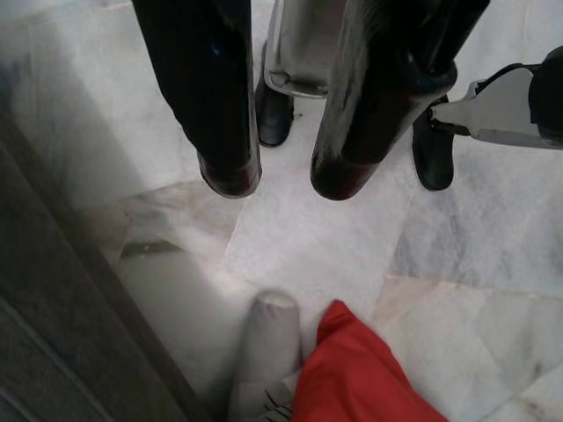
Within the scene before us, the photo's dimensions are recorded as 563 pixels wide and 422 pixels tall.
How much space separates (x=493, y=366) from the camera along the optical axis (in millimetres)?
678

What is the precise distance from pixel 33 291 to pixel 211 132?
0.936ft

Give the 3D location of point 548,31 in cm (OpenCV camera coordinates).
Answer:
(51.9, -34.9, 67.8)

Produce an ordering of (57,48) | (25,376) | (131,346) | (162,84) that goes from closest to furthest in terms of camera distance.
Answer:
(162,84) → (25,376) → (131,346) → (57,48)

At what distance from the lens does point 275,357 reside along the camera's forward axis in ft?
1.828

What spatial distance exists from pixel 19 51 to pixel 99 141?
193 millimetres

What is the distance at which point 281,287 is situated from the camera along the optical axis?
627 millimetres

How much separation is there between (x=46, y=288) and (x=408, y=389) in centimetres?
52.5

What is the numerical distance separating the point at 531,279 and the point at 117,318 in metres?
0.743

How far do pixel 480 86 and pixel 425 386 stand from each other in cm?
54.0

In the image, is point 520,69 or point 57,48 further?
point 57,48

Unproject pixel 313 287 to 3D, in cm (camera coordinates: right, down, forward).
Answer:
(5.4, 14.4, 63.3)

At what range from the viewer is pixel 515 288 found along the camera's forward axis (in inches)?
26.87

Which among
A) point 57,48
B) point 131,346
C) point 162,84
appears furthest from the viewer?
point 57,48

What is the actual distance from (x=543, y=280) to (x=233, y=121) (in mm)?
833

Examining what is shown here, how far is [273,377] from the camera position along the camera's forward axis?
550 mm

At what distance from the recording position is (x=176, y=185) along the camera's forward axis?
0.608 meters

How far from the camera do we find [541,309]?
2.264 feet

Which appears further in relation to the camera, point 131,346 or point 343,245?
point 343,245

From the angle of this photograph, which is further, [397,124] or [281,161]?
[281,161]

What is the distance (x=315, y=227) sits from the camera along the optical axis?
24.91 inches

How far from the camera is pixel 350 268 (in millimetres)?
641

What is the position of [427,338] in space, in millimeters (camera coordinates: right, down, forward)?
(275, 248, 660)
